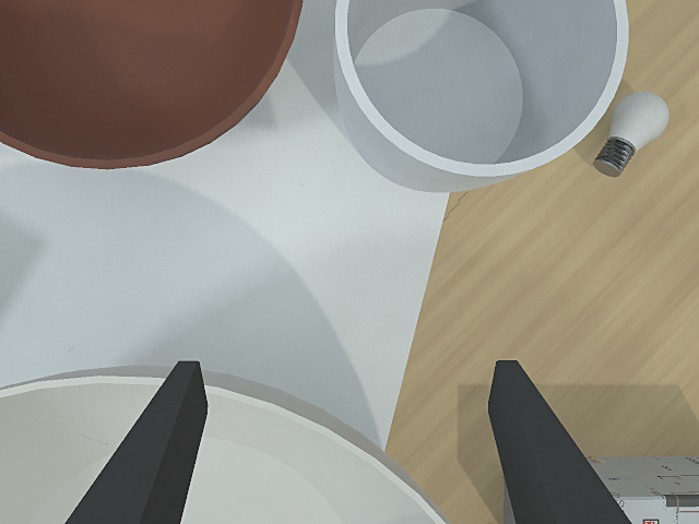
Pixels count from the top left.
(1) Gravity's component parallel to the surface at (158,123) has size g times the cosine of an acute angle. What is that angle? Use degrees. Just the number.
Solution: 52
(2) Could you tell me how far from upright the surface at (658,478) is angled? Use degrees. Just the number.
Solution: 0
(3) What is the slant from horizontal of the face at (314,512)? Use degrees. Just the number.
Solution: 0
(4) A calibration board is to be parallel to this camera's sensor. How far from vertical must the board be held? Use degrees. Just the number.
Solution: 86
